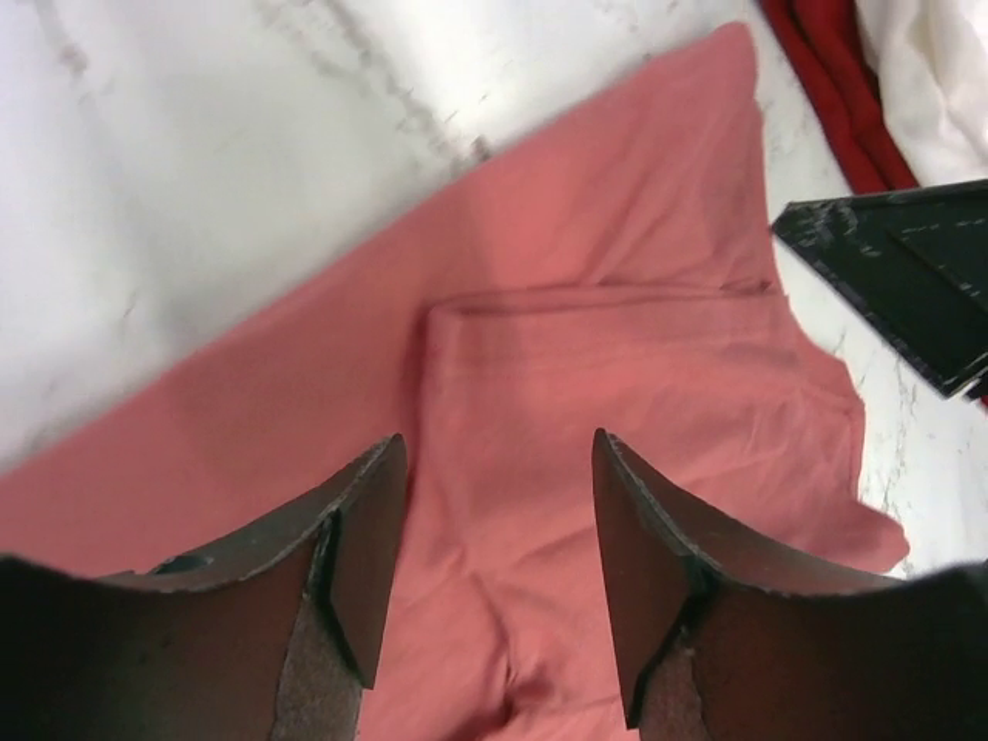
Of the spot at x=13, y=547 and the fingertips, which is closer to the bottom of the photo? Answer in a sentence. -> The spot at x=13, y=547 is nearer the bottom of the photo than the fingertips.
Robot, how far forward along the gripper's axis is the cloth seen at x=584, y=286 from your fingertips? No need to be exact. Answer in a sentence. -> Measured along the approach axis, the fingertips are short of the cloth seen at x=584, y=286 by 10 centimetres.
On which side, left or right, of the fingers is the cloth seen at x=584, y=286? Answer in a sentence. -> To center on the cloth seen at x=584, y=286, the arm must translate right.
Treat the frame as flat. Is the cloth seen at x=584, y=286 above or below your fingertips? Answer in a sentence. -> In the frame, the cloth seen at x=584, y=286 is above the fingertips.
